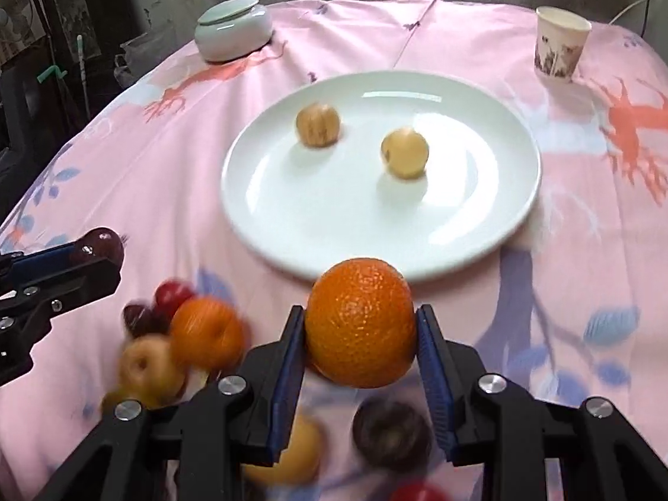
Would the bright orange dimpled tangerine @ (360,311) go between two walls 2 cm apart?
nope
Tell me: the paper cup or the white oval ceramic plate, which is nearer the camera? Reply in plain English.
Of the paper cup and the white oval ceramic plate, the shallower in depth is the white oval ceramic plate.
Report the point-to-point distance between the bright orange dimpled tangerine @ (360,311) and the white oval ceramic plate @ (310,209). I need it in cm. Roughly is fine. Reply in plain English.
The direct distance between the bright orange dimpled tangerine @ (360,311) and the white oval ceramic plate @ (310,209) works out to 18 cm.
